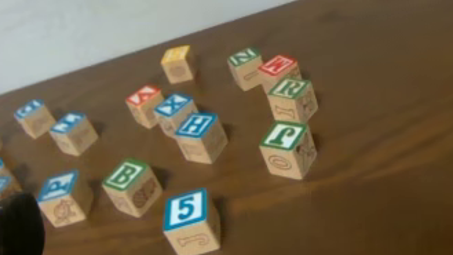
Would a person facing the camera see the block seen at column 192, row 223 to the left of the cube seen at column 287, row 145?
No.
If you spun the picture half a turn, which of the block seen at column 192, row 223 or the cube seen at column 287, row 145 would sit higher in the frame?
The block.
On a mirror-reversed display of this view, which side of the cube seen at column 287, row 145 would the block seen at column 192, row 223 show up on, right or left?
Right.
